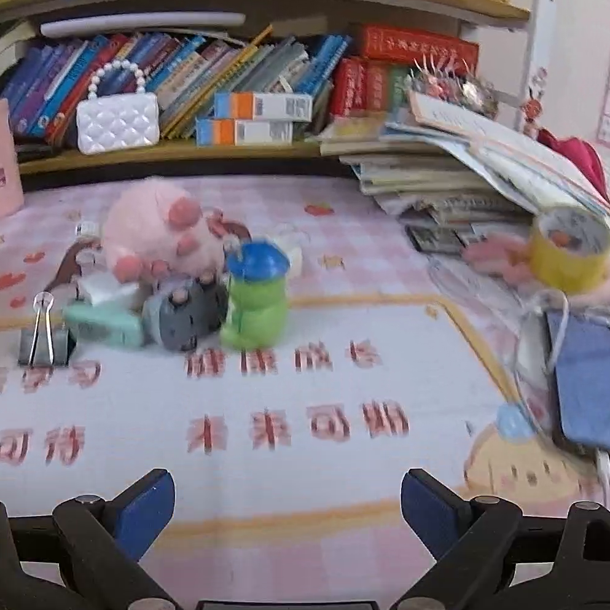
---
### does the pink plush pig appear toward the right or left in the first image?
Left.

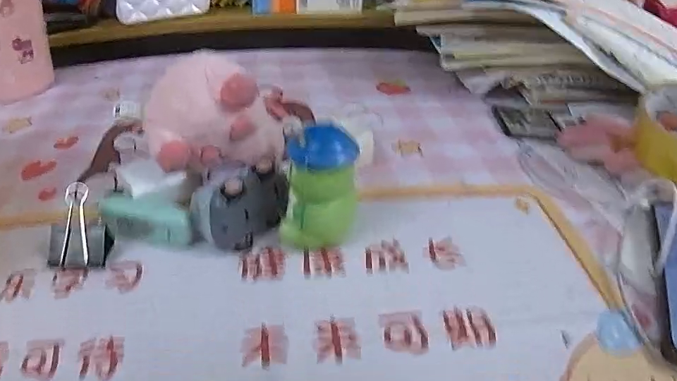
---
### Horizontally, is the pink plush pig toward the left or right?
Left.

